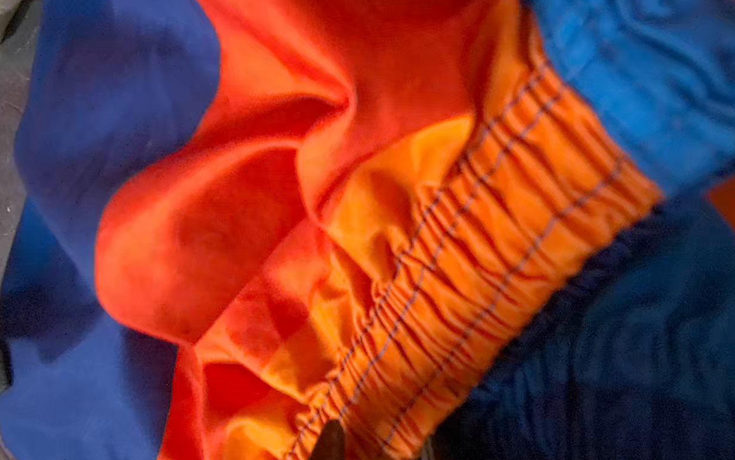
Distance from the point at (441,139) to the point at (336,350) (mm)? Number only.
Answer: 51
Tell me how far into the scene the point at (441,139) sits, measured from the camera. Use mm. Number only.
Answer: 72
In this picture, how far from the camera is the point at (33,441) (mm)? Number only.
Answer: 159
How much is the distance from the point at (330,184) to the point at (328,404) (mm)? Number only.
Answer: 47
